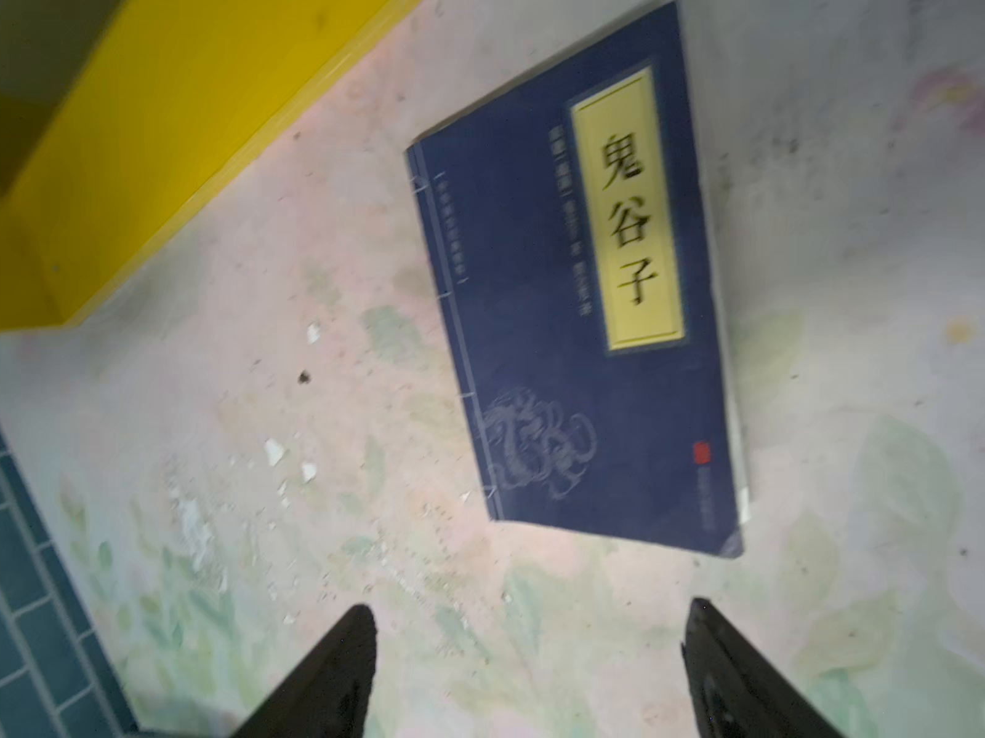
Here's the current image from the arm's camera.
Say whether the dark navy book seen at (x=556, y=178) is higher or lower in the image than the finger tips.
Higher.

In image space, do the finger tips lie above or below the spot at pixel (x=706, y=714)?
Above.

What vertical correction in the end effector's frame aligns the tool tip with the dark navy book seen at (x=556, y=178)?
81 millimetres up.

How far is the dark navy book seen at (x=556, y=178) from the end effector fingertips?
155 millimetres.

